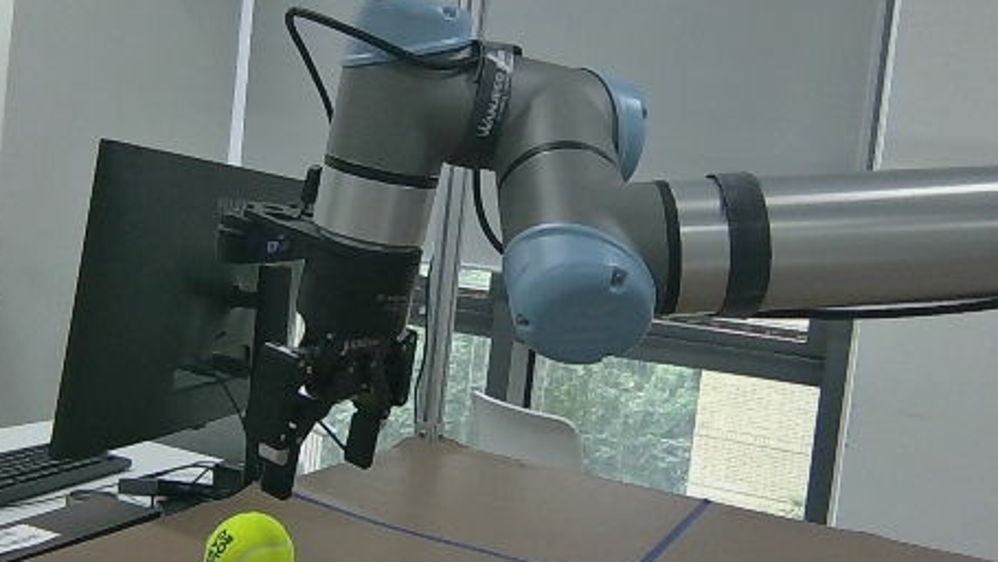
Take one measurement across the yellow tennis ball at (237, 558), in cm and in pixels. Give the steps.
Actual size ≈ 6.5 cm
Edges: (205, 558), (292, 558)
Apparent size = 292 - 205 = 87 px
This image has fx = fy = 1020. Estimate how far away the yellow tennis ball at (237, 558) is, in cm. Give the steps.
Distance from the camera = focal length · actual size / apparent size = 1020 · 6.5 / 87 = 76.2 cm
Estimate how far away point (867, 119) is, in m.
2.33
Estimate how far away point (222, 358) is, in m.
1.26
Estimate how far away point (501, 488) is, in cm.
118.3
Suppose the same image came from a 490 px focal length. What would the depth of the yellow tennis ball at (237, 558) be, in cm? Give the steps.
Distance from the camera = focal length · actual size / apparent size = 490 · 6.5 / 87 = 36.6 cm
